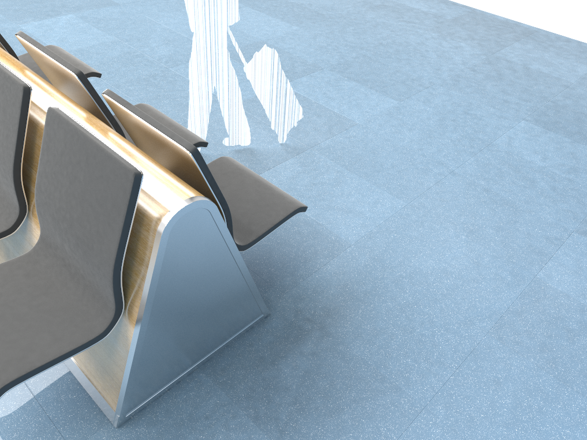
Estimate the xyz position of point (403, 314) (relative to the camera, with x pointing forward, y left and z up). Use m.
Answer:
(2.22, -0.48, -0.41)

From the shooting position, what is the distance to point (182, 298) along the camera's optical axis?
1.67 metres

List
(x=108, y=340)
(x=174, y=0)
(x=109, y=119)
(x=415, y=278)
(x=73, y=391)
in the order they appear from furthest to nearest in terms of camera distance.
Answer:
(x=174, y=0)
(x=415, y=278)
(x=109, y=119)
(x=73, y=391)
(x=108, y=340)

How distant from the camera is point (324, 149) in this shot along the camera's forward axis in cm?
320

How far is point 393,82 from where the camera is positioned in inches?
159

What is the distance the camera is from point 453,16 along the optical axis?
5.37m

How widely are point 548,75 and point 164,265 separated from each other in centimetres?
403

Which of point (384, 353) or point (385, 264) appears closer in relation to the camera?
point (384, 353)

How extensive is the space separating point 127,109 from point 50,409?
1072 mm

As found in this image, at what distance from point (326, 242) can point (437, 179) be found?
921 millimetres

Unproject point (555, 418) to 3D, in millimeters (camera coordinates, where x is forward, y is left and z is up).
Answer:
(1891, -968, -734)

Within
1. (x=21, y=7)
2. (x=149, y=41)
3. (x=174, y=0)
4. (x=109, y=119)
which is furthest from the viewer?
(x=174, y=0)

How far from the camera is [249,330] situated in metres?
2.10

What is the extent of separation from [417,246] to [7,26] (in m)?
3.94

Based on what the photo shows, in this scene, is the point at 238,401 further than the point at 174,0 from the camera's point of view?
No

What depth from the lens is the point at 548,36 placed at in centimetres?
509

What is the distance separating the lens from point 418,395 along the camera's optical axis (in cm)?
193

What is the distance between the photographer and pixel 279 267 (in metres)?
2.38

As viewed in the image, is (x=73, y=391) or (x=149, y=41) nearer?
(x=73, y=391)

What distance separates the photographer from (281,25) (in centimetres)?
482

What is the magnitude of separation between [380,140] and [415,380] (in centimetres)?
177

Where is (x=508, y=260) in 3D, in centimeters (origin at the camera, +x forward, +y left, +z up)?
(253, -106, -20)

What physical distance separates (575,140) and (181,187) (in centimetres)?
305
